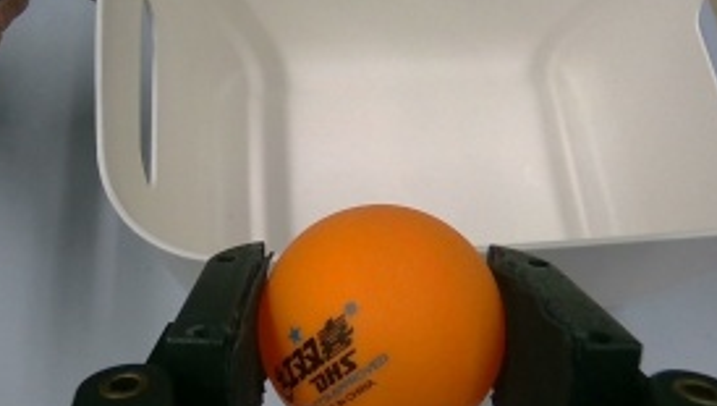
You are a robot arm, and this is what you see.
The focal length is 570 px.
### need distance the spot at x=569, y=14 to the spot at x=260, y=111
Answer in centimetres.
18.9 cm.

### need distance the spot at x=375, y=56 to the spot at x=488, y=273
Answer in centimetres.
28.4 cm.

### need distance the spot at x=213, y=200 to the spot at x=618, y=362
Answer in centimetres.
25.9 cm.

### What's the camera's distance to the spot at x=260, y=111, in centimetres?
33.9 cm.

